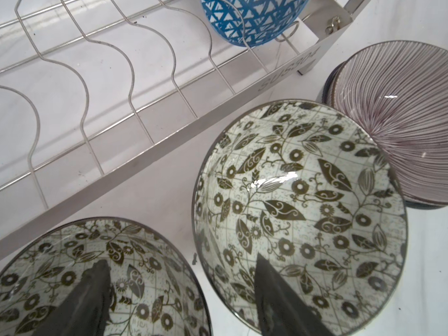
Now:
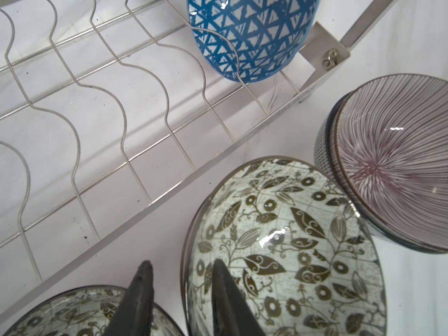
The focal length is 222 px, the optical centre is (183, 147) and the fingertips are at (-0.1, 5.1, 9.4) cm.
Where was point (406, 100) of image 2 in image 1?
[401, 67]
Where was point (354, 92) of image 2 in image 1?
[350, 58]
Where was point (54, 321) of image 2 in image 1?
[62, 254]
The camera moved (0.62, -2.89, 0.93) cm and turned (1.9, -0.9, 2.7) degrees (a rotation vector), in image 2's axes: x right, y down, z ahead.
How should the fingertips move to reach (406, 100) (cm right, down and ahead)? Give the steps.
Match in image 1: (401, 67)
Lens distortion: small
Without the rotation = (401, 67) rotated by (-1.9, 0.9, -2.7) degrees = (401, 64)
Shift in y = 64 - 100 = -36 px
Pixels from centre = 64 - 147 = -83 px
Depth = (focal length · move down - pixels from centre · move ahead) / shift = (222 · (-2.89) - (-83) · 0.93) / (-36) = (-641.58 - (-77.19)) / (-36) = -564.39 / (-36) = 15.7 cm
Right of the camera ≈ 15.9 cm
Down from the camera ≈ -3.1 cm
From the fingertips = (right, down, depth) - fingertips = (15.9, -3.1, 15.7) - (-0.1, 5.1, 9.4) = (16.0, -8.2, 6.3) cm
Would the fingertips close on that exact spot? no
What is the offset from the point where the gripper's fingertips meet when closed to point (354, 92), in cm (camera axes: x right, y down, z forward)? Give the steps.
Match in image 1: (350, 58)
Lens distortion: small
Without the rotation = (350, 58) rotated by (-1.9, 0.9, -2.7) degrees = (349, 58)
Shift in y = 58 - 92 = -34 px
Pixels from centre = 58 - 147 = -89 px
Depth = (focal length · move down - pixels from centre · move ahead) / shift = (222 · (-2.89) - (-89) · 0.93) / (-34) = (-641.58 - (-82.77)) / (-34) = -558.81 / (-34) = 16.4 cm
Right of the camera ≈ 12.7 cm
Down from the camera ≈ -3.8 cm
From the fingertips = (right, down, depth) - fingertips = (12.7, -3.8, 16.4) - (-0.1, 5.1, 9.4) = (12.8, -8.9, 7.0) cm
Would the fingertips close on that exact spot? no
